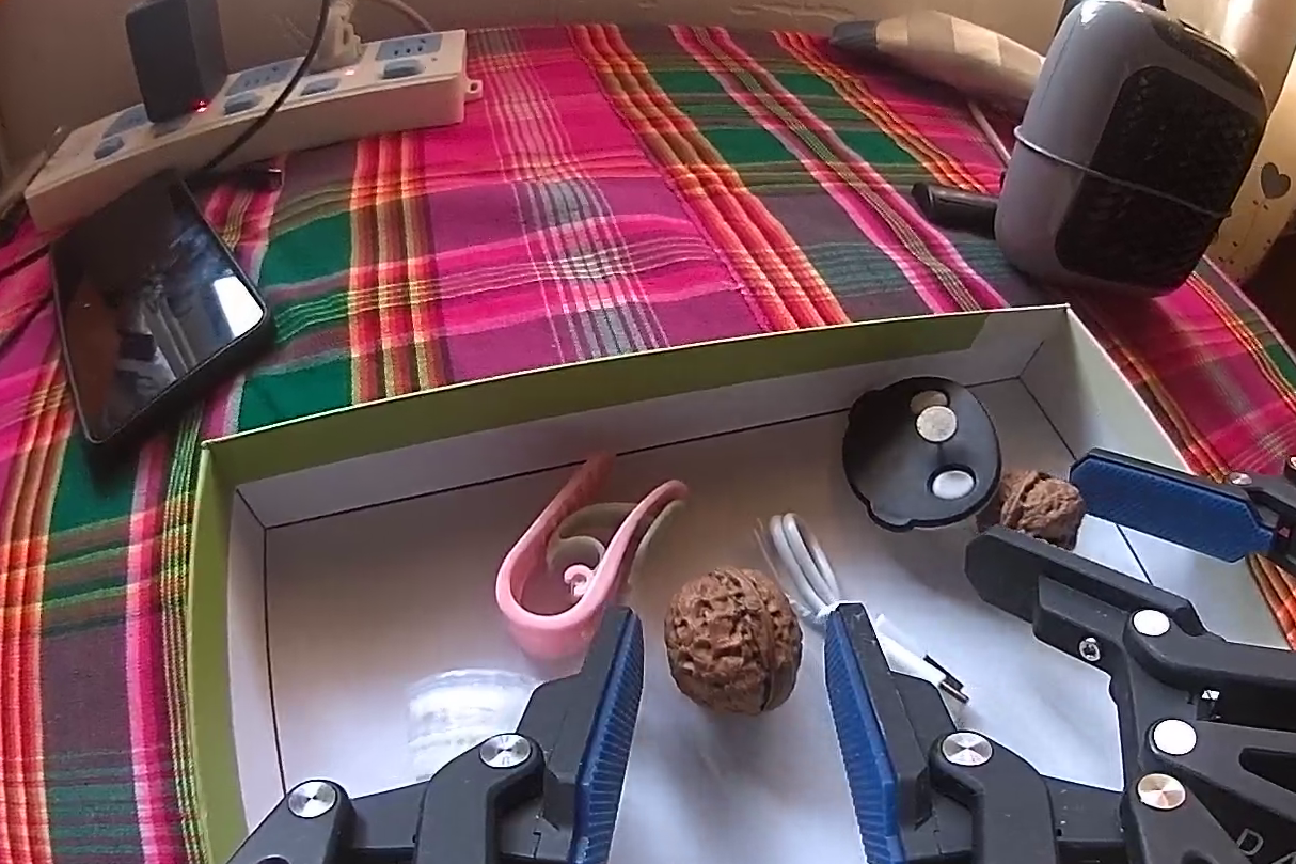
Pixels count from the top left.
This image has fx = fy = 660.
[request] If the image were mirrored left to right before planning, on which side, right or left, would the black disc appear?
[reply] left
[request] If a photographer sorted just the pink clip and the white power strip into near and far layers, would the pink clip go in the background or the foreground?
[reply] the foreground
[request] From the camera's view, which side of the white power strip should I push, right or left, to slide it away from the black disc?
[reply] right
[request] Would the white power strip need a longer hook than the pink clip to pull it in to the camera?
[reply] yes
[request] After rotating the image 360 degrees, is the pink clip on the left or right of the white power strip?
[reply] right
